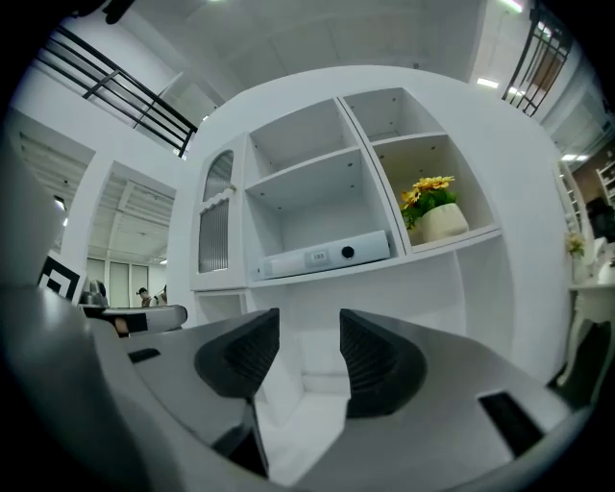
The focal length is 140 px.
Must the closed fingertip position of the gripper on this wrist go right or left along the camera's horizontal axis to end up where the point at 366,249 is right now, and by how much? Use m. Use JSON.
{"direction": "right", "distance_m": 0.129}

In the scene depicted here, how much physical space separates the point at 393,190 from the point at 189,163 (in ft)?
6.87

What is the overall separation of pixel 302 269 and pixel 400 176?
518 millimetres

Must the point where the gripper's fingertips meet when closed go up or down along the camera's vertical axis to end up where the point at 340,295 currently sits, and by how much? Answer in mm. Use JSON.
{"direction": "down", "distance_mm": 157}

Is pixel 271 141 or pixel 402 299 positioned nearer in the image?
pixel 402 299

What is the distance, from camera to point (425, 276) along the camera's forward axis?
45.3cm

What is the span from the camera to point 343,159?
400 millimetres

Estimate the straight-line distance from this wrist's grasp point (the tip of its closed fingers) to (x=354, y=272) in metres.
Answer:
0.23

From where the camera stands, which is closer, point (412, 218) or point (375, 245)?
point (375, 245)

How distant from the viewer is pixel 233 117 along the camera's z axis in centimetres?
121.5

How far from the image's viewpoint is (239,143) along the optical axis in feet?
1.74

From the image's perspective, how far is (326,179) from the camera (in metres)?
0.48

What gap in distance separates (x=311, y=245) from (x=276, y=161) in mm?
521

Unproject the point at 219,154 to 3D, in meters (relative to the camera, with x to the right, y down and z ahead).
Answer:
(-0.432, -0.417, 0.568)

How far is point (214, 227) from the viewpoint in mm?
470

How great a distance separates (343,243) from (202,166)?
2.632ft

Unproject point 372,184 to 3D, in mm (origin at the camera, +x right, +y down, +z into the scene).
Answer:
(171, -155, 367)

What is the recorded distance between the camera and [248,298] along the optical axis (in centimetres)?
38.2

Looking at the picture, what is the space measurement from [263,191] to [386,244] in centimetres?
43.3

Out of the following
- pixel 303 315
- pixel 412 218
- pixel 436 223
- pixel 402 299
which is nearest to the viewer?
pixel 436 223

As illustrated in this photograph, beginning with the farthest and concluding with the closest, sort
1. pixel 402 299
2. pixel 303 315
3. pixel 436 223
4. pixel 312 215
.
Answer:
pixel 312 215 → pixel 303 315 → pixel 402 299 → pixel 436 223

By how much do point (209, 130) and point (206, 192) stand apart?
172.0cm

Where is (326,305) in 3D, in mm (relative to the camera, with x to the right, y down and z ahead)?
(64, 252, 545)

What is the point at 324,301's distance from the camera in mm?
550

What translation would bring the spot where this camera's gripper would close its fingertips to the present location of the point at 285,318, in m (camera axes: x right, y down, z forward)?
(-0.087, 0.250, 0.420)

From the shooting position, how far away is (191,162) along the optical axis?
1314 millimetres

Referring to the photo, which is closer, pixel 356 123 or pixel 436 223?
pixel 436 223
